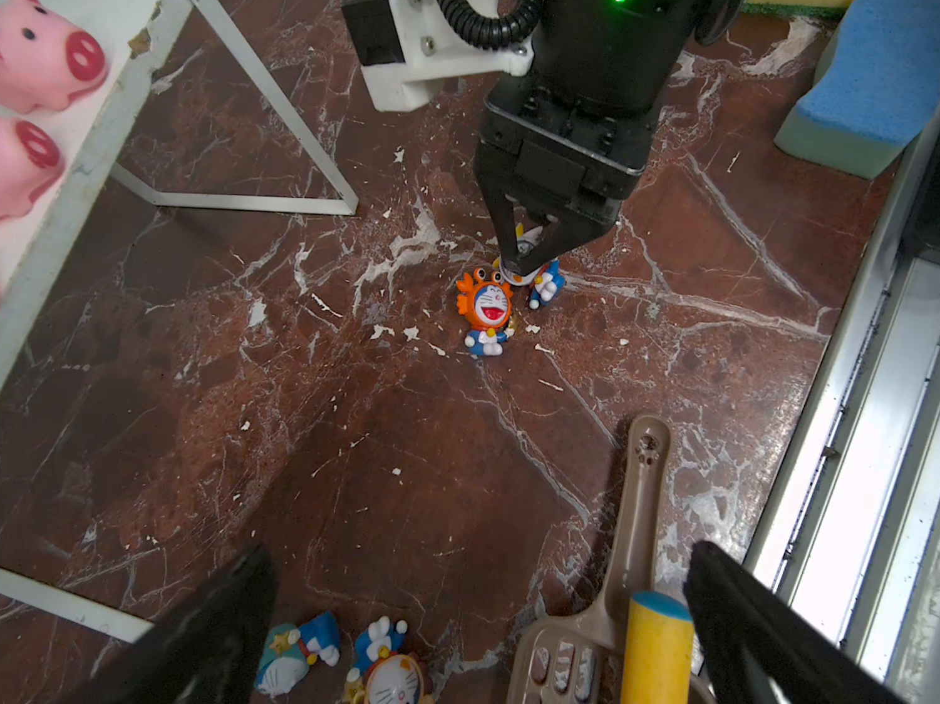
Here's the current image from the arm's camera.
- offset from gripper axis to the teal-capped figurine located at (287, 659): 97 mm left; 151 mm down
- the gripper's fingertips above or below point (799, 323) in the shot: below
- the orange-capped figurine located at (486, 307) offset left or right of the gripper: 6 mm right
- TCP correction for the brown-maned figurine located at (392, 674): 41 mm left; 146 mm down
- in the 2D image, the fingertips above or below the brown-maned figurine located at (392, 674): above
